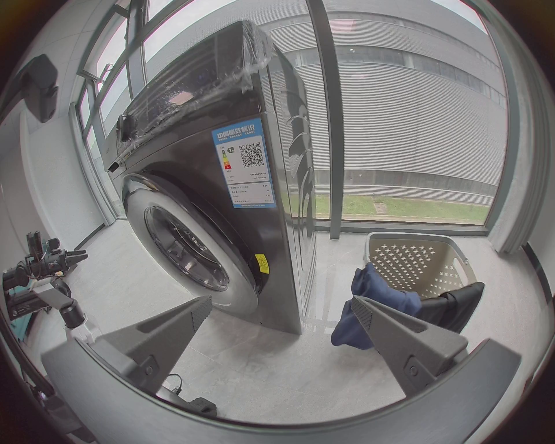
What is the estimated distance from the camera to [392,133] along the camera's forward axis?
2.124 feet

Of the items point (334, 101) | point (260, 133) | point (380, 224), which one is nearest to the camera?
point (260, 133)

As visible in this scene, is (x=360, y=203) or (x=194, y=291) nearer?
(x=194, y=291)

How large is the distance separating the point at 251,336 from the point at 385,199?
1113 millimetres

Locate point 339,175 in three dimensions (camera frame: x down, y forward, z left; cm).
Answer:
(-24.4, 73.8, -32.4)

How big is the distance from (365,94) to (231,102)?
34.76 inches

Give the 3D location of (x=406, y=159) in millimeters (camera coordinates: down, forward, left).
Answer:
(-375, 694, -777)

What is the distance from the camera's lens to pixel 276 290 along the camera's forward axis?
326 mm

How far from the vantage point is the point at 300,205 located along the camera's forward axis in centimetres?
28.7

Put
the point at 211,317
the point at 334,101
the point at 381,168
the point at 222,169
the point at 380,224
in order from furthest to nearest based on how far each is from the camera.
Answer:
the point at 380,224, the point at 381,168, the point at 211,317, the point at 334,101, the point at 222,169

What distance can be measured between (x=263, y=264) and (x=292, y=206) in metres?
0.125

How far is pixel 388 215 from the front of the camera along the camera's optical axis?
93.3 cm

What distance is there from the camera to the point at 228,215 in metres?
0.231

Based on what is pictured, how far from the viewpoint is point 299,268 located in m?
0.318

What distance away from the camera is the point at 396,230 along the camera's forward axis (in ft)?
2.899

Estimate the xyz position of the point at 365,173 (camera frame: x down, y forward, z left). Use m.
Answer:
(-0.299, 0.833, -0.546)

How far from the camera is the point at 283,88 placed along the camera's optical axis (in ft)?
0.569

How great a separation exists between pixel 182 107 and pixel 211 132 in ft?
0.168

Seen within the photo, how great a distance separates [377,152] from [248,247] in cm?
91.7

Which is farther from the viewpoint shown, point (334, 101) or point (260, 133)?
point (334, 101)

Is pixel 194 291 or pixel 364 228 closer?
pixel 194 291

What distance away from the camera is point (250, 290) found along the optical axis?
26.9cm

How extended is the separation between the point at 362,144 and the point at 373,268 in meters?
0.734
